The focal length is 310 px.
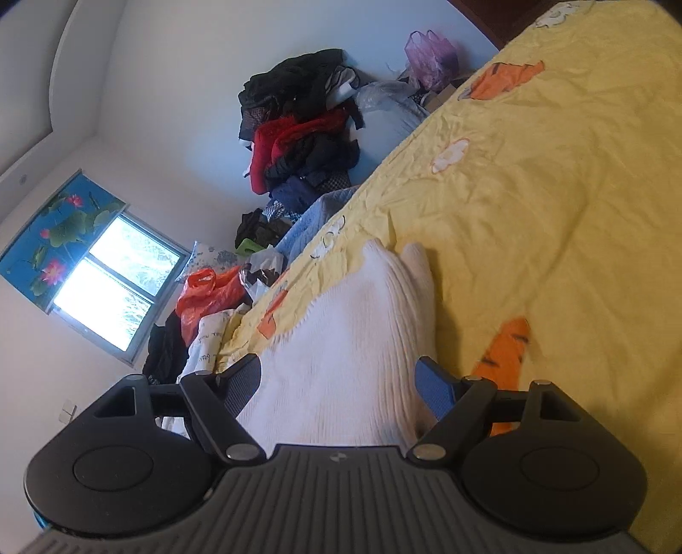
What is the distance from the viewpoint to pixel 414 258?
10.89 inches

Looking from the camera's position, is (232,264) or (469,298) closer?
(469,298)

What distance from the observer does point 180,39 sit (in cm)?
162.5

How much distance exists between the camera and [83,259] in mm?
1947

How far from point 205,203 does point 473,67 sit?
8.330 feet

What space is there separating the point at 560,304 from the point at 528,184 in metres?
0.114

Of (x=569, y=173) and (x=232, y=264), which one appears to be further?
(x=232, y=264)

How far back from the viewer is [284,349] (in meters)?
0.457

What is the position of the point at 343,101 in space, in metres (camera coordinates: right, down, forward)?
(0.045, -1.018, 1.554)

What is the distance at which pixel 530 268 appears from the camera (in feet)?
0.579

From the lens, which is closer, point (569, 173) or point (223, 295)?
point (569, 173)

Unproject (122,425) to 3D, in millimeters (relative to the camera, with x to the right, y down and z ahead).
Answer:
(-49, 32, 55)

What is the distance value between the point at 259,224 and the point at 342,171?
1300 millimetres

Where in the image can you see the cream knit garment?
(341, 341)

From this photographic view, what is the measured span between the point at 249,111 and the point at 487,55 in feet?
5.016

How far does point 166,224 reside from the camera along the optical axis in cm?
252.9

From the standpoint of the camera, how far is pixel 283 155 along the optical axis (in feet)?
4.882

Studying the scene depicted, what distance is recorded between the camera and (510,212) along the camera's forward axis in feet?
0.703
